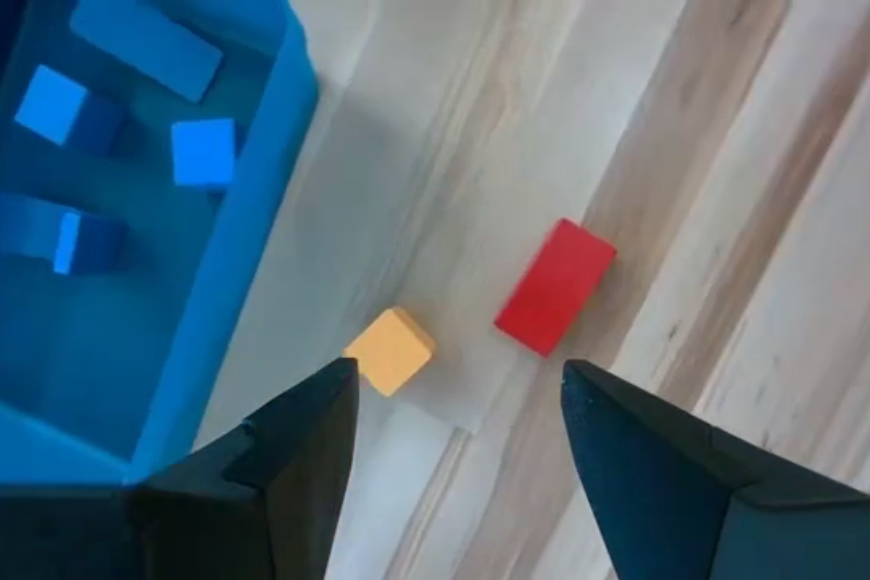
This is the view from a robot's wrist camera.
Straight-line range from the fingertips to the blue bin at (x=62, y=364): 272 mm.
The depth of the small orange cube is 234 mm.
Taken left-right from the claw, the small orange cube is located 24 mm to the left.
Measured along the approach axis, the fingertips are short of the red block by 133 mm.
